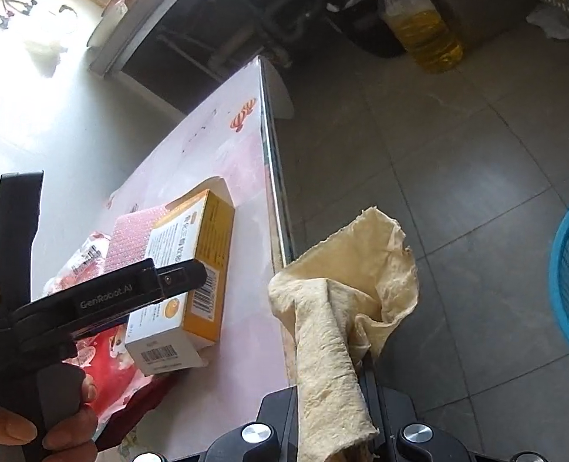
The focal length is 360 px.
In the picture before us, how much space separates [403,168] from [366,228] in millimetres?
774

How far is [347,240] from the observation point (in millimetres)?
130

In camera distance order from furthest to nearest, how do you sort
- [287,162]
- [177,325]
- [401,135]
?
[287,162] > [401,135] > [177,325]

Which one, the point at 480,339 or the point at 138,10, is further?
the point at 138,10

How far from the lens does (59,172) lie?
82.6cm

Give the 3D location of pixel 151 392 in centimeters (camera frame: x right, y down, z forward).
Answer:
(-10.0, 11.1, 23.0)

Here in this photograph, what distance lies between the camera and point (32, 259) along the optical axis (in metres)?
0.664

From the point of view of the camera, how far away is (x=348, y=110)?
44.88 inches

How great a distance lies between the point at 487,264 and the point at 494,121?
14.36 inches

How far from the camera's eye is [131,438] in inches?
10.80

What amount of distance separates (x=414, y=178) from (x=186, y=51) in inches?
49.85

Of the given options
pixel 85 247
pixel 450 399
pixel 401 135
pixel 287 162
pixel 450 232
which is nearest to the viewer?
pixel 85 247

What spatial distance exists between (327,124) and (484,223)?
706mm

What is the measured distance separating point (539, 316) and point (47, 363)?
24.32 inches

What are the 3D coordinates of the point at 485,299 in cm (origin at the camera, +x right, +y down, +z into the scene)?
(34.6, 11.2, 54.8)

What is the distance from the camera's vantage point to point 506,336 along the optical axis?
48.8 centimetres

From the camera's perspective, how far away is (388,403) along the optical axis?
85 millimetres

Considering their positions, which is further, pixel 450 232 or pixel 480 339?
pixel 450 232

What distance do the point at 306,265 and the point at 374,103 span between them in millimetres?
1050

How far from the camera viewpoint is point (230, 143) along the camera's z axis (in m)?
0.389

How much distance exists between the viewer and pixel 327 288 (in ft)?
0.366

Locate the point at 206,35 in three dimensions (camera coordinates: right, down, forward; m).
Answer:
(-0.388, -0.907, 1.479)

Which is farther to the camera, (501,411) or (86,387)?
(501,411)
